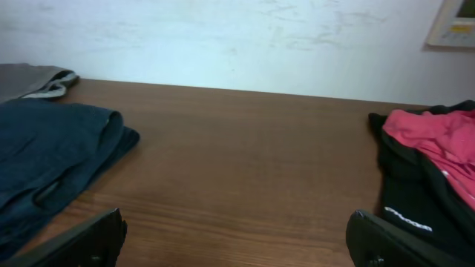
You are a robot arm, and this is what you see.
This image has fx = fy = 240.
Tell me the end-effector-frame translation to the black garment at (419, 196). Right 250 mm, down 142 mm, forward 190 mm
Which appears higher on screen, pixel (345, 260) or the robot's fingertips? The robot's fingertips
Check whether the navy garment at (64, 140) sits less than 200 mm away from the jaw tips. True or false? False
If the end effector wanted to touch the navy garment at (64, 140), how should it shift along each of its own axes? Left 262 mm, down 91 mm, forward 253 mm
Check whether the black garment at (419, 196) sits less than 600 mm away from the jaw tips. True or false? True
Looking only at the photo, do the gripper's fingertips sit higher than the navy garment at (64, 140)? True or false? False
